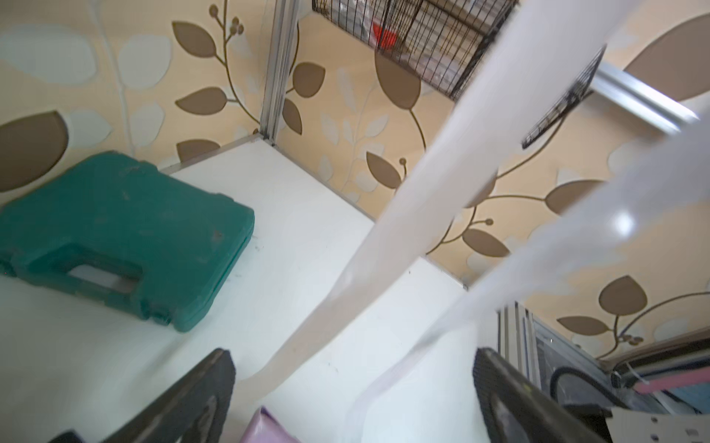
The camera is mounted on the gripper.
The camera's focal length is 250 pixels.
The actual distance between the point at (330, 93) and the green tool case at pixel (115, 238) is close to 471 mm.
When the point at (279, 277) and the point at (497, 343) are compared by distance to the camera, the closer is the point at (279, 277).
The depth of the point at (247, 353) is 330 mm.
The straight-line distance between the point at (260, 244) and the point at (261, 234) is 19 mm.
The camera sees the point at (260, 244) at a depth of 439 mm.
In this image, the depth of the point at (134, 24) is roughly 330 mm.
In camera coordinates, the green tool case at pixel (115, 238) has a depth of 305 mm.
